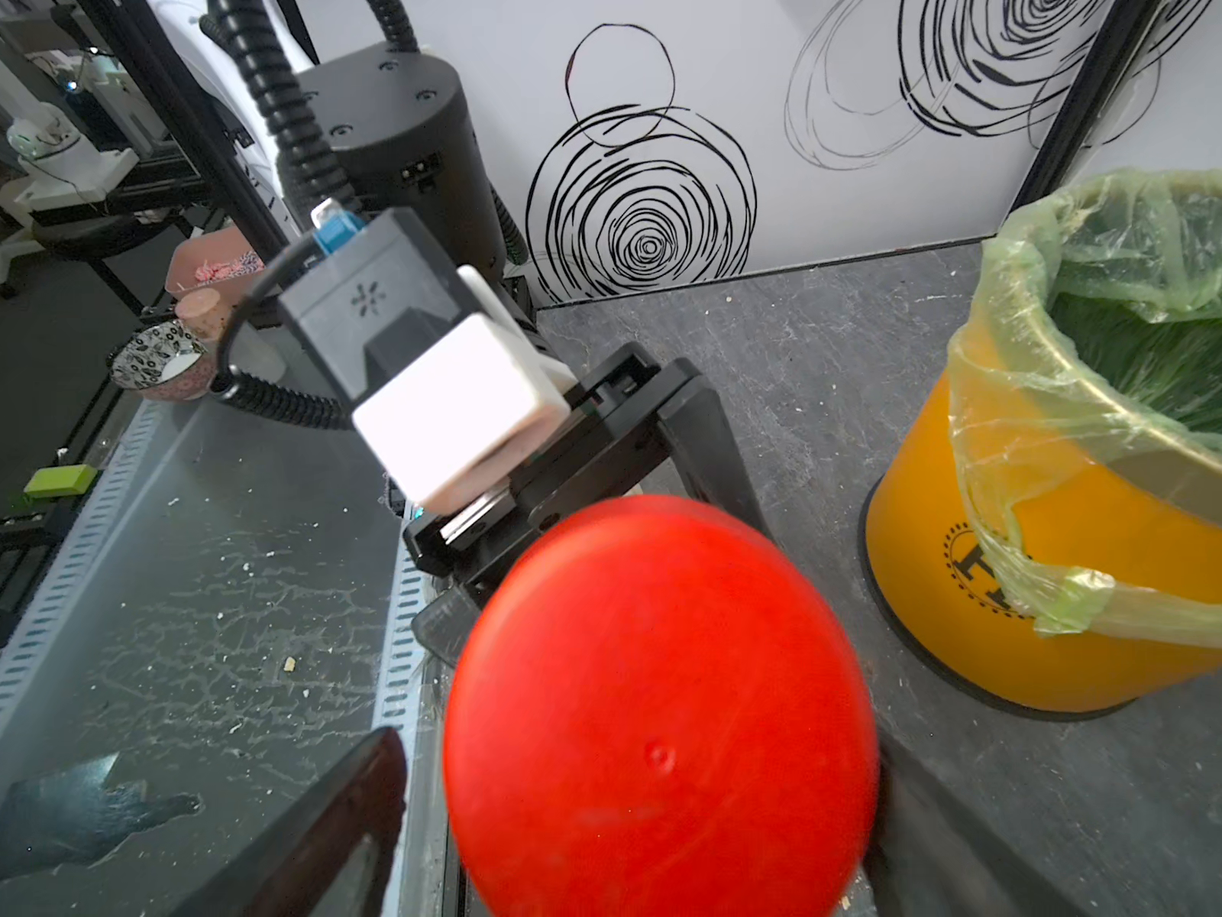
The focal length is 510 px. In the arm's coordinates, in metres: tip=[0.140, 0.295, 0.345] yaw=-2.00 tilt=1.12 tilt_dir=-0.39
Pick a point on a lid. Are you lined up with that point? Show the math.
Lid: pixel (660, 708)
Going straight down, the gripper lands at: (631, 748)
Gap right in the image ≈ 0.006 m
Gap up in the image ≈ -0.002 m
Image right, in the arm's axes = (cos(yaw), sin(yaw)) = (cos(-2.00), sin(-2.00)) = (-0.416, -0.909)
Image up, in the arm's axes = (-sin(yaw), cos(yaw)) = (0.909, -0.416)
Move = gap right × image right + gap up × image up = 0.006 × (-0.416, -0.909) + (-0.002) × (0.909, -0.416) = (-0.004, -0.005) m
Goal = tip + move = (0.140, 0.295) + (-0.004, -0.005) = (0.136, 0.290) m
Distance to move = √((-0.004)² + (-0.005)²) = 0.006 m
Lined up (within 0.02 m)? 0.006 < 0.02, so yes
